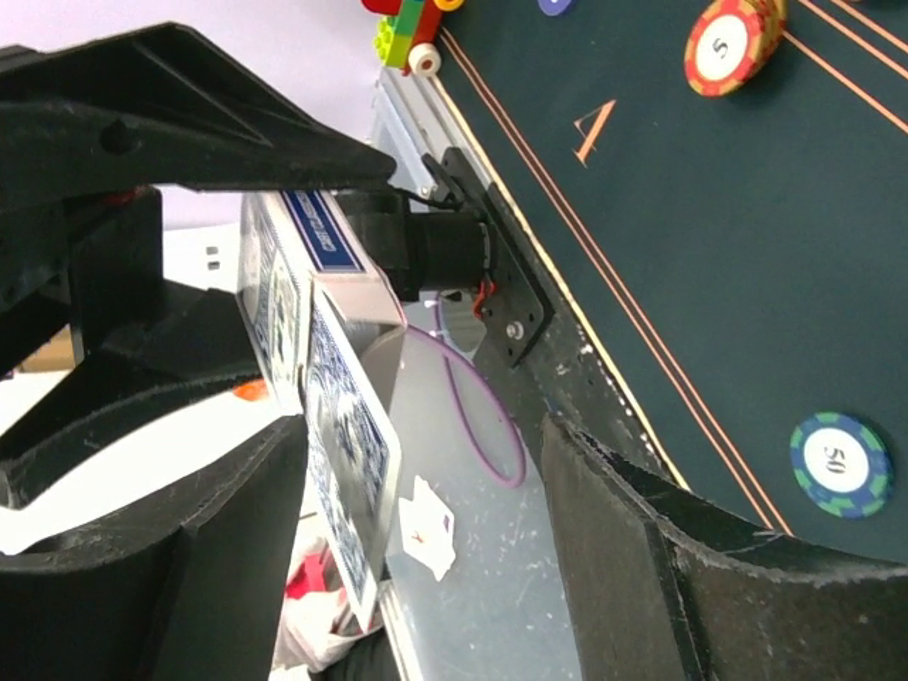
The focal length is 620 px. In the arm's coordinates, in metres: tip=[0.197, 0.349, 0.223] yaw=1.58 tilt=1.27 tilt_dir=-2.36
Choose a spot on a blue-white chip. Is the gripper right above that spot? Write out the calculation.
Blue-white chip: at (837, 450)
Where the gripper would land: (417, 457)
Error right in the picture ~ -0.025 m, after correcting for the viewing angle (in raw pixels, the point is right of the landing spot)
Error up in the picture ~ -0.024 m
Picture right, in the arm's axes = (cos(yaw), sin(yaw)) = (cos(1.58), sin(1.58)) = (-0.009, 1.000)
Picture up, in the arm's axes = (-sin(yaw), cos(yaw)) = (-1.000, -0.009)
Move = error right * picture right + error up * picture up = -0.025 * (-0.009, 1.000) + (-0.024) * (-1.000, -0.009) = (0.024, -0.025) m
Target = tip + move = (0.197, 0.349) + (0.024, -0.025) = (0.221, 0.324) m
Length of the move = sqrt(0.024**2 + (-0.025)**2) = 0.035 m
Lined up (within 0.02 m)? 0.035 >= 0.02, so no
